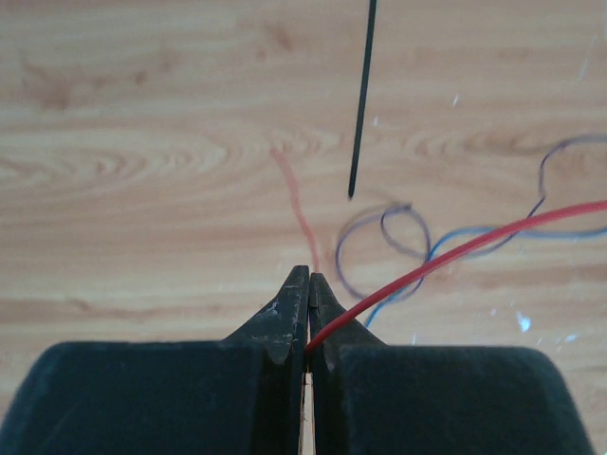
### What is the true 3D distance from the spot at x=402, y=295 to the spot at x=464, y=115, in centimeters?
15.2 cm

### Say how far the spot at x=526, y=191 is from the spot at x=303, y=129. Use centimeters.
18.7 cm

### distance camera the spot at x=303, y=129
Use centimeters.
29.2 cm

